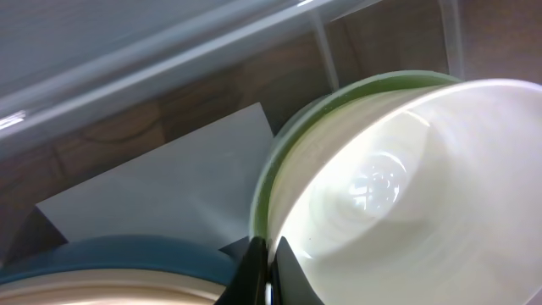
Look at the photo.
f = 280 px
[request] How far left/right must the TCP travel to sit in line with the white bowl at (406, 195), in centimeters?
[reply] Right 7.0 cm.
[request] I need the approach-axis distance from the fingertips to the white bowl at (406, 195). Answer in centimeters.
[reply] 4.7 cm.
